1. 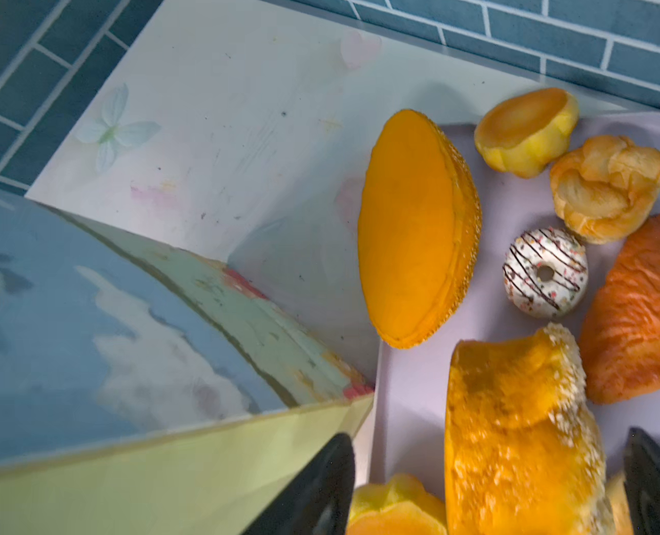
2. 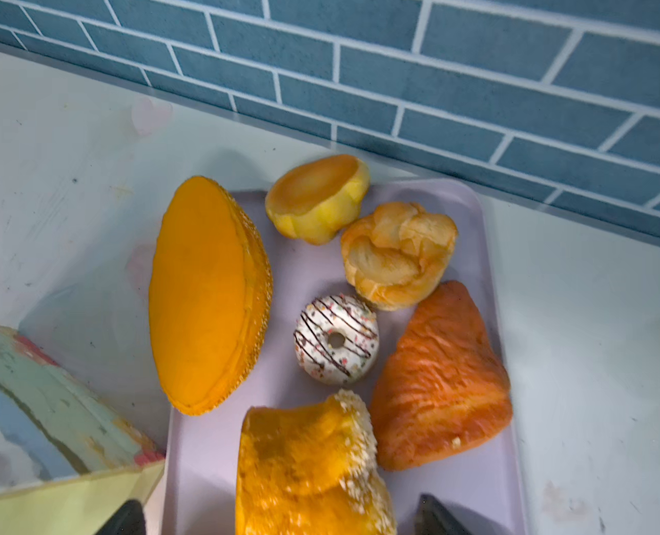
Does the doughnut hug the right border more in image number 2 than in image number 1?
no
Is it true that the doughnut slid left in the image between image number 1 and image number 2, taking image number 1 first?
yes
